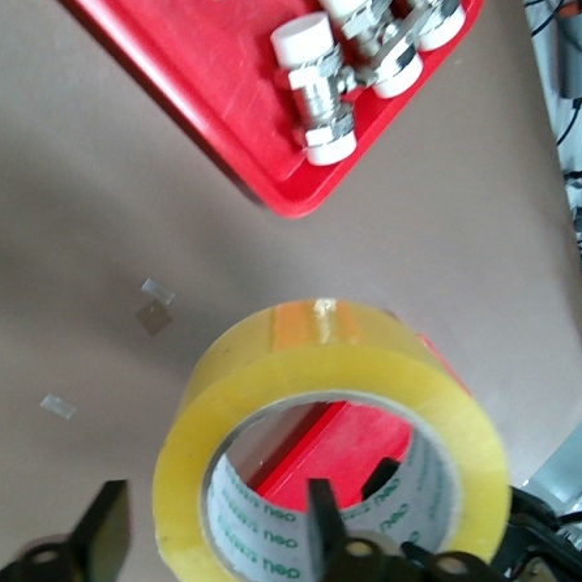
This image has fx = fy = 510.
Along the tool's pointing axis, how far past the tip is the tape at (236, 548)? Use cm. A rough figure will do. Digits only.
2
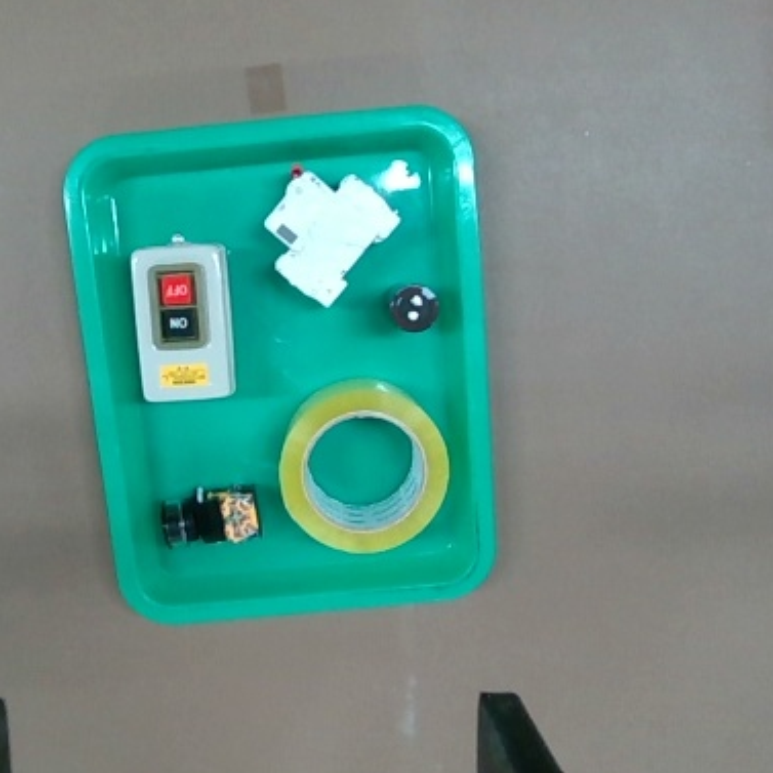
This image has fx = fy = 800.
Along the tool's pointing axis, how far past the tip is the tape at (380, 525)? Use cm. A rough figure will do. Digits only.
37
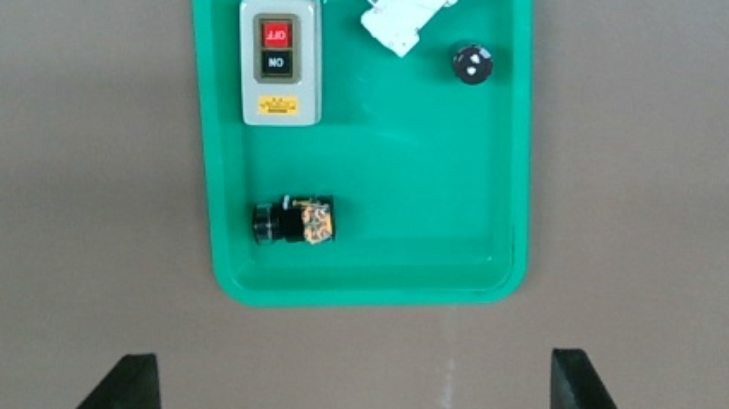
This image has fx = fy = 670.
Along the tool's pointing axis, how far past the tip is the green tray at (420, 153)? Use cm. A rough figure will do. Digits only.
40
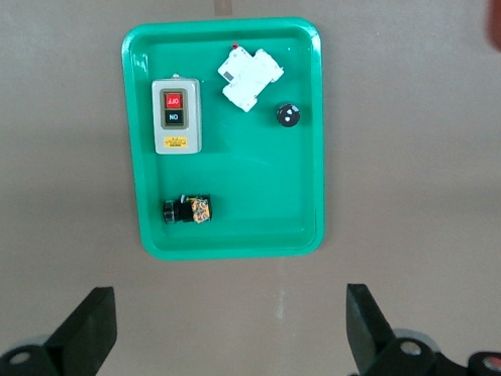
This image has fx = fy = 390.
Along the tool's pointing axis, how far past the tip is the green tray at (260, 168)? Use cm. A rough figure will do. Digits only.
41
